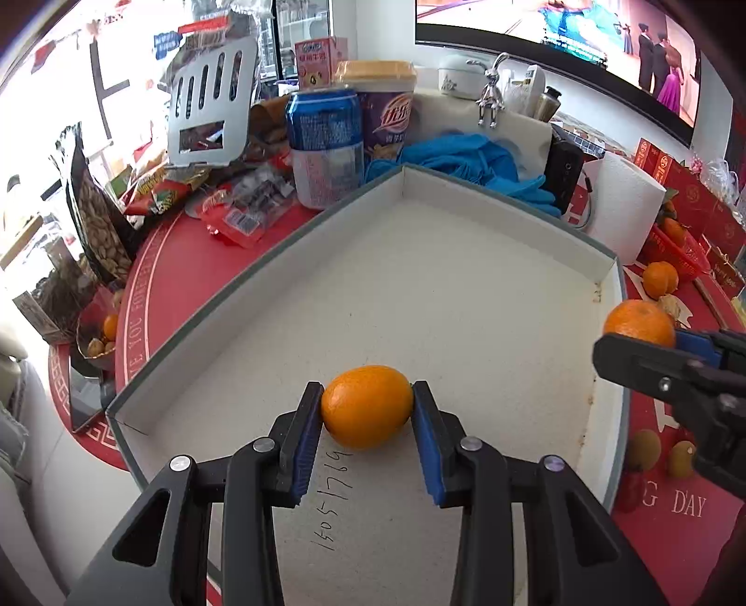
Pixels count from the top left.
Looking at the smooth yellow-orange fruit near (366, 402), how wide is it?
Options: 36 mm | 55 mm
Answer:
36 mm
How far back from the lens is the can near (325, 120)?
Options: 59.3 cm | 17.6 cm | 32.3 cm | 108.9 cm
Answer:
17.6 cm
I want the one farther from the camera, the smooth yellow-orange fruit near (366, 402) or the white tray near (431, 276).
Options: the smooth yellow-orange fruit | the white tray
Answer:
the white tray
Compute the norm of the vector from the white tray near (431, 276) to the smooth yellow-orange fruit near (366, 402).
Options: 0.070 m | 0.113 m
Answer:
0.113 m
